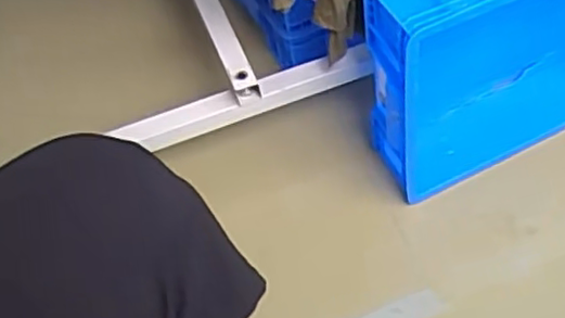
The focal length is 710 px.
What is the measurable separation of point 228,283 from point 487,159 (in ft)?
1.763

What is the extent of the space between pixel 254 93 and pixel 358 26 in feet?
0.522

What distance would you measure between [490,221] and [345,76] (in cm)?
26.8

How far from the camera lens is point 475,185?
0.937 meters

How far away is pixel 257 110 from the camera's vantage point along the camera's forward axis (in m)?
0.914

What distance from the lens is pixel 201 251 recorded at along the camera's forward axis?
48.6 centimetres

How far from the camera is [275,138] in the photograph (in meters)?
1.032

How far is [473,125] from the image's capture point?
0.986 metres

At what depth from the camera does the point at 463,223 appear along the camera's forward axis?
2.952 ft

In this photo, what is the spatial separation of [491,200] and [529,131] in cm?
13.5

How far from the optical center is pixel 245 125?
3.355ft

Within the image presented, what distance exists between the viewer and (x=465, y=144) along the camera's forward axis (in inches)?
38.07

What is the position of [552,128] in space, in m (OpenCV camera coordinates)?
(0.389, -0.044, 0.980)

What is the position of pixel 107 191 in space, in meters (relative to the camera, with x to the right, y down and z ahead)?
(-0.107, 0.021, 0.451)

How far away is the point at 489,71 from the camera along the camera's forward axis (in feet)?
3.304

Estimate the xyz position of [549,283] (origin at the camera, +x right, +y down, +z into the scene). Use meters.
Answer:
(0.332, 0.155, 0.842)
